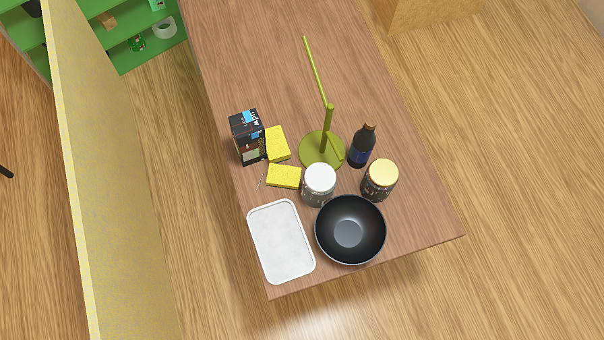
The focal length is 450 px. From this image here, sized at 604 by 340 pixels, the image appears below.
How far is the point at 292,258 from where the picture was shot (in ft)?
3.904

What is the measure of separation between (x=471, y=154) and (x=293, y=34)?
106.8 centimetres

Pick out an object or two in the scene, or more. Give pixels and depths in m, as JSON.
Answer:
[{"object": "tray", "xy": [280, 241], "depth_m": 1.206}, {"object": "jar", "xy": [379, 180], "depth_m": 1.147}, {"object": "sponge", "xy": [284, 176], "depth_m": 1.252}]

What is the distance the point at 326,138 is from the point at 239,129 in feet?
0.786

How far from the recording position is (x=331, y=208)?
1224 millimetres

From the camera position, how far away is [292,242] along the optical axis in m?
1.207

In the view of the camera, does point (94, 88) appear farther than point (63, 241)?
No

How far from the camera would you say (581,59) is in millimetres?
2296

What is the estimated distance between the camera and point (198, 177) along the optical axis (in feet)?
6.451

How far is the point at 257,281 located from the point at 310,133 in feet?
2.514

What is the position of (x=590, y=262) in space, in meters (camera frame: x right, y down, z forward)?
(1.217, 0.391, 1.889)

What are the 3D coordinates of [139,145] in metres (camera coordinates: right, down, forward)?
(-0.730, -0.111, 2.015)

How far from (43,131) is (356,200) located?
1.560m

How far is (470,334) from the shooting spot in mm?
1760

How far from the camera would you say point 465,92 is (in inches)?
86.26

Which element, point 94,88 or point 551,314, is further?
point 551,314

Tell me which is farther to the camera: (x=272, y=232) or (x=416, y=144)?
(x=416, y=144)

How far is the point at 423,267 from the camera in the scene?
185.4 centimetres
